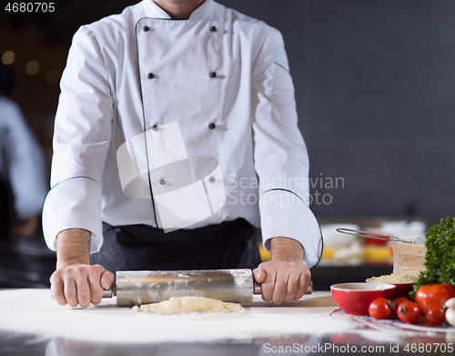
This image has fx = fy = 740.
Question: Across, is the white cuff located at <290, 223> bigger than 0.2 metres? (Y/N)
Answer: N.

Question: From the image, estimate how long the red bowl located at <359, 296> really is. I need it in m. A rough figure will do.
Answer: 0.1

